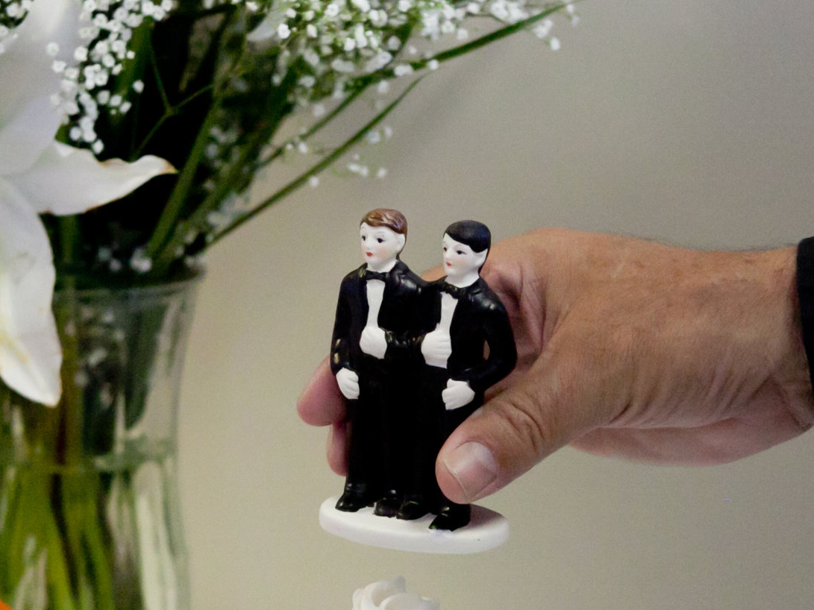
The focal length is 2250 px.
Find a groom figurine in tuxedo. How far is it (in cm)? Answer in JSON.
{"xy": [456, 359], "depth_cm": 74.0}
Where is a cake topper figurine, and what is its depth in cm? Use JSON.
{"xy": [412, 386], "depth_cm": 74.8}
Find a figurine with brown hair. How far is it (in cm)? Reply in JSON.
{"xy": [379, 368], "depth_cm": 74.7}
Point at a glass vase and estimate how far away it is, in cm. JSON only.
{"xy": [87, 542], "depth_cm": 94.3}
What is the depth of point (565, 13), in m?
1.032
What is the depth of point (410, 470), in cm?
75.4
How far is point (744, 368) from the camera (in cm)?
80.1
